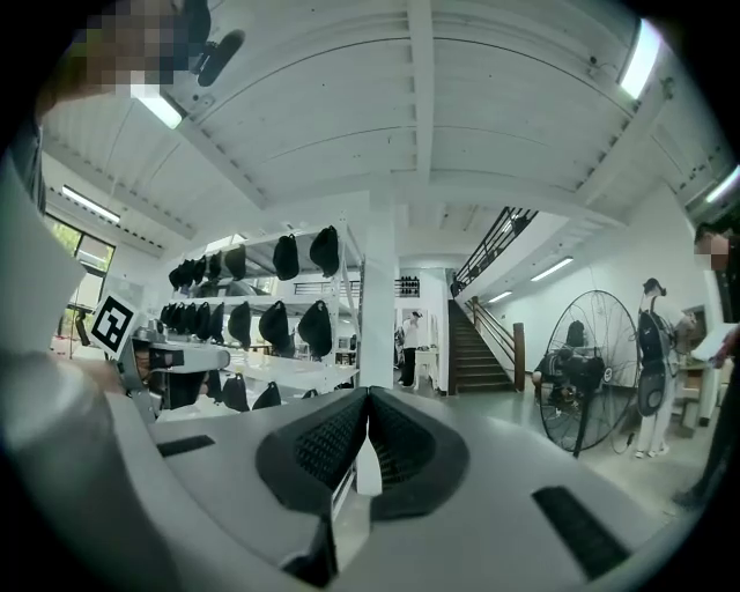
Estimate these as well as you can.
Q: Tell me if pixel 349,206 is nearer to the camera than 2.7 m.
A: Yes
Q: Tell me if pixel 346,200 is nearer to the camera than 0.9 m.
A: No
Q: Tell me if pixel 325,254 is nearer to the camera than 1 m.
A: Yes
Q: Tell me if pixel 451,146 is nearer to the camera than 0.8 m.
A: No
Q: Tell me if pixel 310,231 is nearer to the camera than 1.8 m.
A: Yes
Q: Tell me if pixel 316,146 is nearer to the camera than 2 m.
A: Yes
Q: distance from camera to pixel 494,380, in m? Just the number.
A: 2.93
